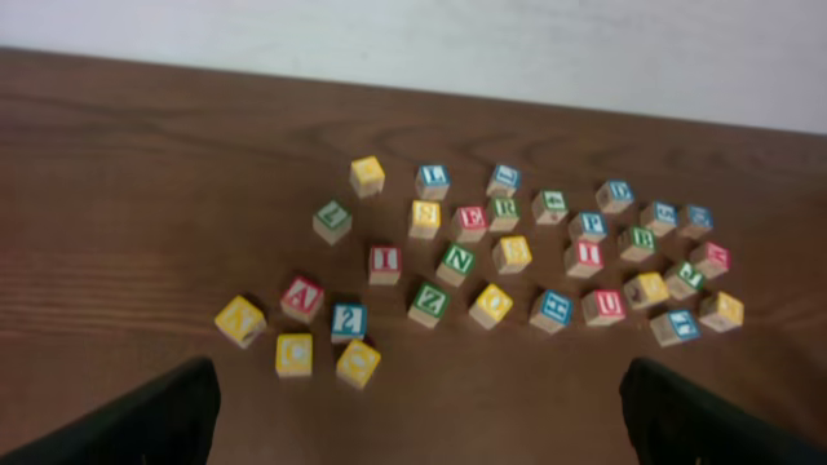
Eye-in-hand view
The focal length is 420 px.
[request] If you spun the picture half a turn, which of the green-faced cube at [331, 220] or the yellow block at [293, 344] would sit lower in the frame?
[reply] The green-faced cube
[request] If detections are sorted by top-left-origin y in descending order, which comes first, the yellow block at [293, 344] or the green-faced cube at [331, 220]?
[reply] The yellow block
